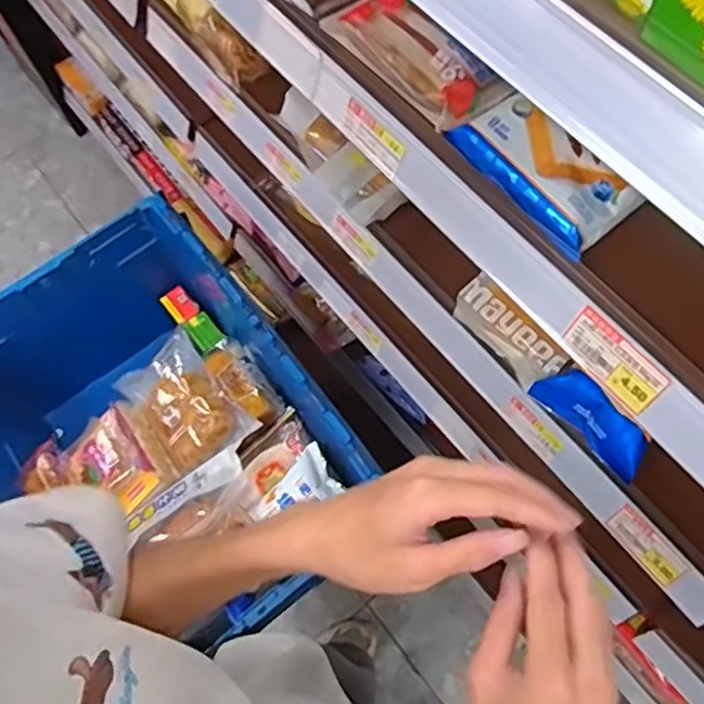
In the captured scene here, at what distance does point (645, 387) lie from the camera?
0.417m

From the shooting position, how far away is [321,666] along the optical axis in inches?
24.17

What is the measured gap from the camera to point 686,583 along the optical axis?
55.2 centimetres

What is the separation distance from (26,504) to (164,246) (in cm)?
72.1

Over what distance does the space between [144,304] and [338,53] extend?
29.15 inches

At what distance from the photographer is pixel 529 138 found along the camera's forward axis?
0.440 m

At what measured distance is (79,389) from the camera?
118.6 centimetres

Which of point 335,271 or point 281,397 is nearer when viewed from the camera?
point 335,271

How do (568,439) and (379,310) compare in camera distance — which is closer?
(568,439)

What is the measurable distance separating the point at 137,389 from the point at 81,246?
0.234 metres

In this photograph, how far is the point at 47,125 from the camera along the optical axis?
1.952 meters

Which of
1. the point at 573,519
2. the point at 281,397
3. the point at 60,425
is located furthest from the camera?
the point at 60,425

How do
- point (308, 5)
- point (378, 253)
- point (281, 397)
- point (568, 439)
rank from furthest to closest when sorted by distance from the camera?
point (281, 397), point (378, 253), point (568, 439), point (308, 5)

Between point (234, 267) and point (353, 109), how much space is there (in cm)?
102.8

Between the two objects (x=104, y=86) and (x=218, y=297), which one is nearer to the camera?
(x=218, y=297)

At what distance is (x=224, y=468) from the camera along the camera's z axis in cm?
88.6

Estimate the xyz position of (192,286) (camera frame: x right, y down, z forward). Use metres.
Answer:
(-0.267, -0.110, 1.158)

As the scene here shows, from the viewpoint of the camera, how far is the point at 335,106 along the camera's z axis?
52.3 centimetres

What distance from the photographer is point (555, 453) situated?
0.604 metres

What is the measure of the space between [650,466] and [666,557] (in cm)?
8.1

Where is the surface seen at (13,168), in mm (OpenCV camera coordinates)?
(-932, -508, 1927)

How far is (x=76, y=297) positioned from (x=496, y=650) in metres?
0.891

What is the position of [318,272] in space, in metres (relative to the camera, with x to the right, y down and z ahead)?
(-0.046, -0.111, 0.956)
